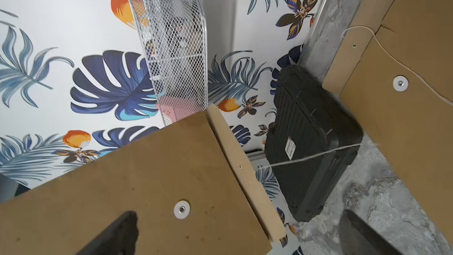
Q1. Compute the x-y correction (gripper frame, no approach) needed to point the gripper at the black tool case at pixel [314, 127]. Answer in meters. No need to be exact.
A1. right by 0.17; down by 0.16

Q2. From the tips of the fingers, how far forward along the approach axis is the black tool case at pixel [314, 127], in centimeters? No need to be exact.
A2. 34

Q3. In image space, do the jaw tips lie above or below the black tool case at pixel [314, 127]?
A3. below

